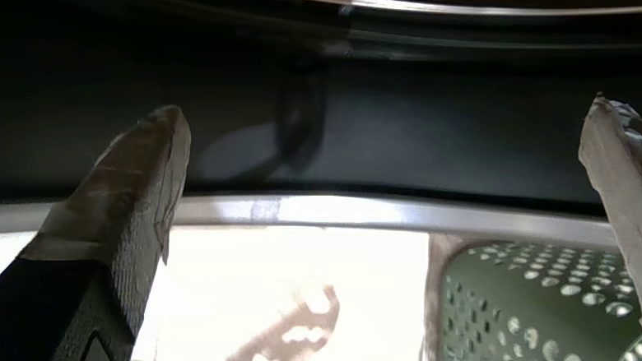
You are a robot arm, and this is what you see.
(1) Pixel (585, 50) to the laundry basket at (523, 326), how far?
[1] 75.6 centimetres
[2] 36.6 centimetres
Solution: [2] 36.6 centimetres
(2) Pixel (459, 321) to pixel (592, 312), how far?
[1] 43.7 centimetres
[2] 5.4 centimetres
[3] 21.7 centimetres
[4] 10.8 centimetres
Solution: [3] 21.7 centimetres
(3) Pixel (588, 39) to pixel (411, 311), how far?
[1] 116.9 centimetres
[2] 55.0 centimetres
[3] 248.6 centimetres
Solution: [2] 55.0 centimetres
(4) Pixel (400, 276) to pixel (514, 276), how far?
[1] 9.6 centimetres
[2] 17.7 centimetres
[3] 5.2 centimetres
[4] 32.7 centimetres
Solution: [2] 17.7 centimetres
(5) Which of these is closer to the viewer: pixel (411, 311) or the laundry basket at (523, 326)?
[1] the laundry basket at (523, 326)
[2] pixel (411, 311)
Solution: [1] the laundry basket at (523, 326)
